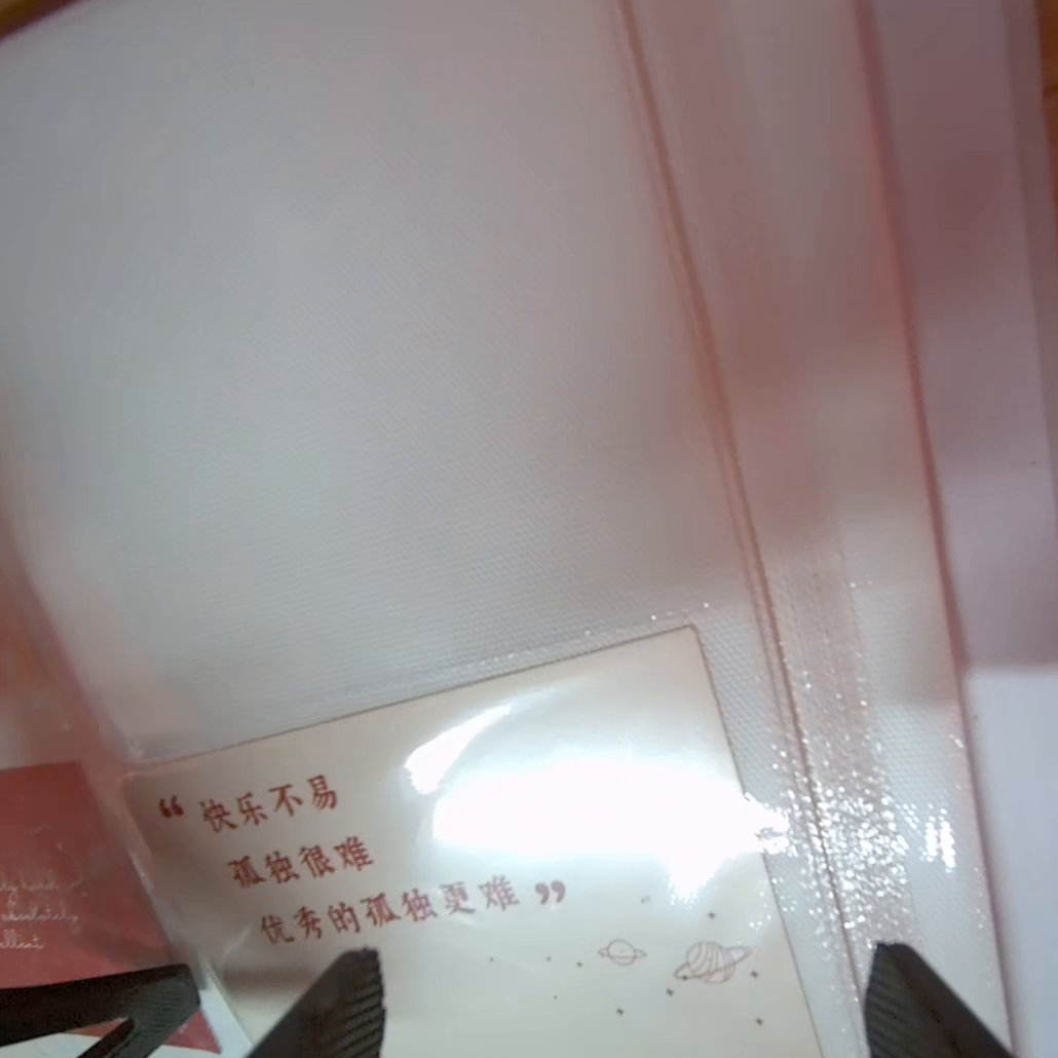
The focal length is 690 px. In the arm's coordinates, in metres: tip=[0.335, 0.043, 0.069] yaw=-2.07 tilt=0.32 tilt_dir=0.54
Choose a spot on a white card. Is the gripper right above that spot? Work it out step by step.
White card: at (518, 899)
Where the gripper would land: (703, 789)
Offset right in the picture ~ -0.042 m
Offset up in the picture ~ -0.033 m
Picture right, in the arm's axes = (cos(yaw), sin(yaw)) = (cos(-2.07), sin(-2.07)) = (-0.479, -0.878)
Picture up, in the arm's axes = (-sin(yaw), cos(yaw)) = (0.878, -0.479)
Move = offset right * picture right + offset up * picture up = -0.042 * (-0.479, -0.878) + (-0.033) * (0.878, -0.479) = (-0.009, 0.053) m
Target = tip + move = (0.335, 0.043) + (-0.009, 0.053) = (0.326, 0.096) m
Length of the move = sqrt((-0.009)**2 + 0.053**2) = 0.054 m
Lined up (within 0.02 m)? 0.054 >= 0.02, so no
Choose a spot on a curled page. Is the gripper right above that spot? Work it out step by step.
Curled page: at (302, 366)
Where the gripper would land: (703, 789)
Offset right in the picture ~ -0.079 m
Offset up in the picture ~ 0.076 m
Picture right, in the arm's axes = (cos(yaw), sin(yaw)) = (cos(-2.07), sin(-2.07)) = (-0.479, -0.878)
Picture up, in the arm's axes = (-sin(yaw), cos(yaw)) = (0.878, -0.479)
Move = offset right * picture right + offset up * picture up = -0.079 * (-0.479, -0.878) + 0.076 * (0.878, -0.479) = (0.105, 0.033) m
Target = tip + move = (0.335, 0.043) + (0.105, 0.033) = (0.440, 0.076) m
Length of the move = sqrt(0.105**2 + 0.033**2) = 0.110 m
Lined up (within 0.02 m)? 0.110 >= 0.02, so no
